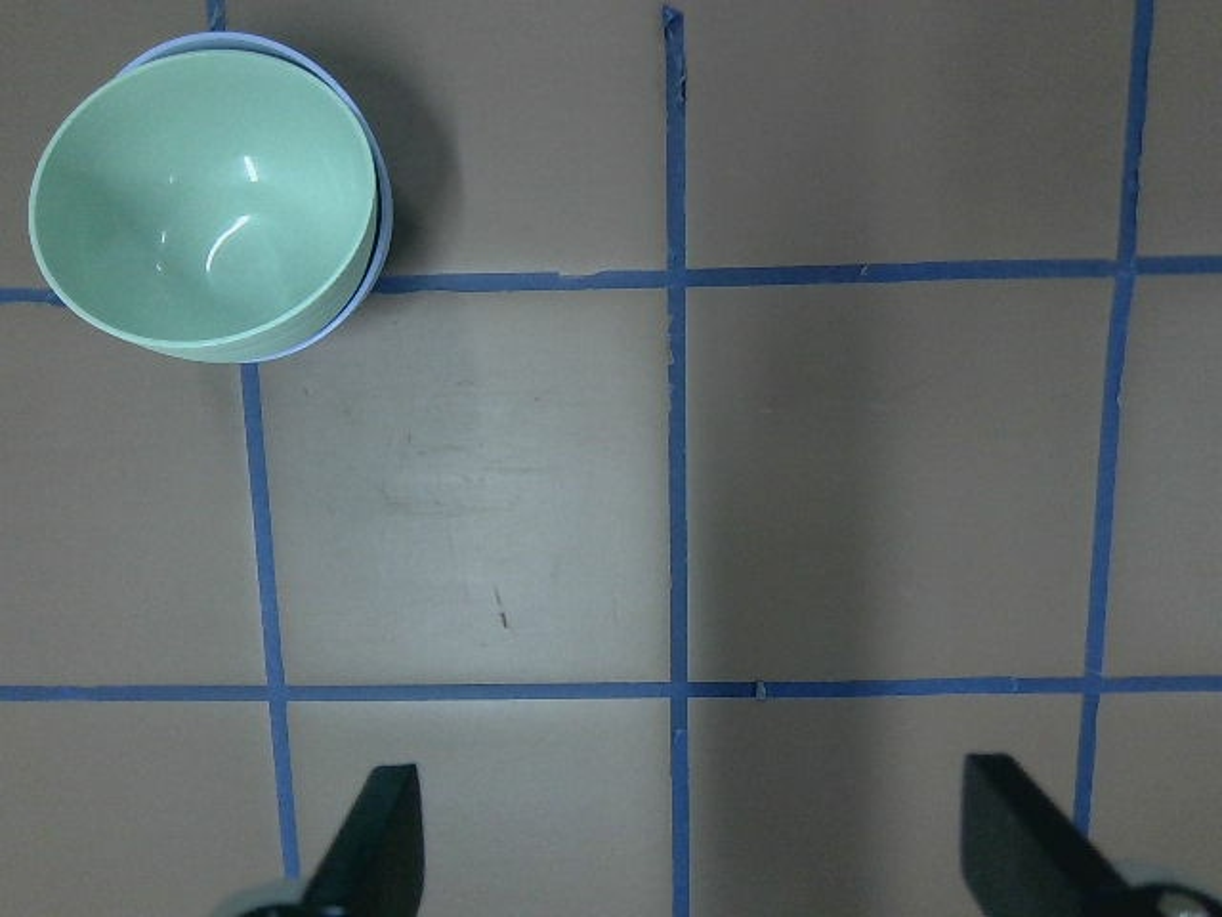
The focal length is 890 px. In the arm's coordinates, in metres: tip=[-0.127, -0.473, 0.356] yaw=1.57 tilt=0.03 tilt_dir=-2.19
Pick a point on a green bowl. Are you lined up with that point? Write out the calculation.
Green bowl: at (205, 190)
Spot straight below the gripper: (656, 503)
Offset right in the picture ≈ -0.233 m
Offset up in the picture ≈ 0.175 m
Picture right, in the arm's axes = (cos(yaw), sin(yaw)) = (cos(1.57), sin(1.57)) = (0.001, 1.000)
Picture up, in the arm's axes = (-sin(yaw), cos(yaw)) = (-1.000, 0.001)
Move = offset right × picture right + offset up × picture up = -0.233 × (0.001, 1.000) + 0.175 × (-1.000, 0.001) = (-0.175, -0.233) m
Goal = tip + move = (-0.127, -0.473) + (-0.175, -0.233) = (-0.302, -0.706) m
Distance to move = √((-0.175)² + (-0.233)²) = 0.291 m
Lined up (within 0.02 m)? 0.291 ≥ 0.02, so no
